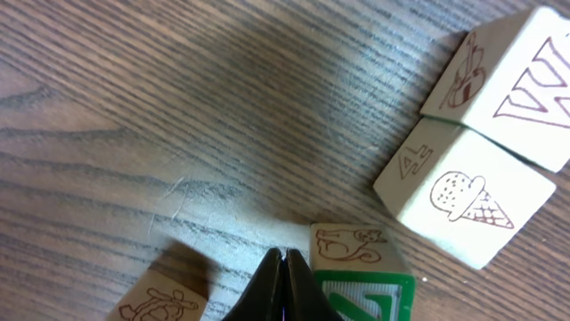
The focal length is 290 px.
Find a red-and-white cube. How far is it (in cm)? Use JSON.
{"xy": [456, 187], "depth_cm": 7.5}
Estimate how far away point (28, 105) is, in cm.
11.1
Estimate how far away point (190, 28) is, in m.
0.10
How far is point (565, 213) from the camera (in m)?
0.10
